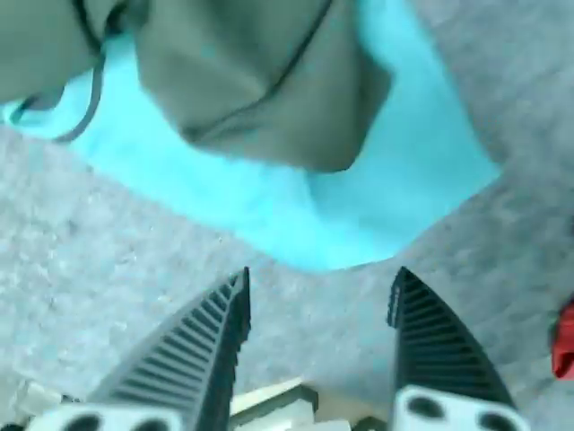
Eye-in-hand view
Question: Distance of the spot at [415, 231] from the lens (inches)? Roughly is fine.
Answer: 8

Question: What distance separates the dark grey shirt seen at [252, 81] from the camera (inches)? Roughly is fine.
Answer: 6

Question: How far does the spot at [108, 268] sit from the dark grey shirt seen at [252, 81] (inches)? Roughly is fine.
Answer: 5

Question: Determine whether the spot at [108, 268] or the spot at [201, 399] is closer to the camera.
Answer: spot at [201, 399]

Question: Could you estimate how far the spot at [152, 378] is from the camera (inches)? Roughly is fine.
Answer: 3

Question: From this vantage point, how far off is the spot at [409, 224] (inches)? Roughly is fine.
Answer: 8

